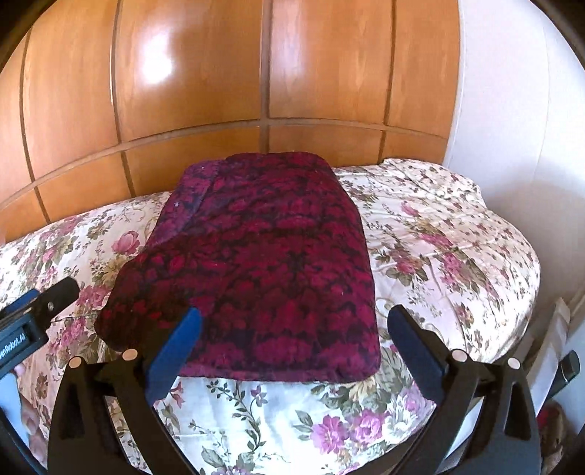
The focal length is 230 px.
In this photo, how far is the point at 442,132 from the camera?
2.311 feet

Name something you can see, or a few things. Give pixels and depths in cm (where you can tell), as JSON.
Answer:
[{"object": "white wall", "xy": [515, 108]}, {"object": "dark red patterned garment", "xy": [264, 263], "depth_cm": 14.0}, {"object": "floral bedspread", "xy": [441, 256], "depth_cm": 32.0}]

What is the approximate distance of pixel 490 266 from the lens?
0.298 meters

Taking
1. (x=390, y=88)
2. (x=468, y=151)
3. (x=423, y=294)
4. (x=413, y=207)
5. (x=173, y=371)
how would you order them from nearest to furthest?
1. (x=173, y=371)
2. (x=423, y=294)
3. (x=413, y=207)
4. (x=390, y=88)
5. (x=468, y=151)

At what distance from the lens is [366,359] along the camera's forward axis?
0.116 m

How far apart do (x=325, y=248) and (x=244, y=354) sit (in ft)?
0.282

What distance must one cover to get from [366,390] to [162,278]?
18.4 cm

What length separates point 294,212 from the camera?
17.7cm

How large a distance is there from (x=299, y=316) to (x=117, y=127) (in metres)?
0.611

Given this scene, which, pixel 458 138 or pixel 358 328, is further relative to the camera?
pixel 458 138

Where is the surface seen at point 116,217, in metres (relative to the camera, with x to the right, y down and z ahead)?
(-0.353, -0.044, 0.359)

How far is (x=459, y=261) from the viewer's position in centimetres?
30.9

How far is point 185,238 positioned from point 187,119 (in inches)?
18.03

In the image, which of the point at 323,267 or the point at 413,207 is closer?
the point at 323,267

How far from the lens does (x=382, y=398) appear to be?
15.3cm

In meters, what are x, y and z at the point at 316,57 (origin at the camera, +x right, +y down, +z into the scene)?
(0.060, -0.469, 0.457)

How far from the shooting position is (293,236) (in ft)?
0.526

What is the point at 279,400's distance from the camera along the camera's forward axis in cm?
15.7
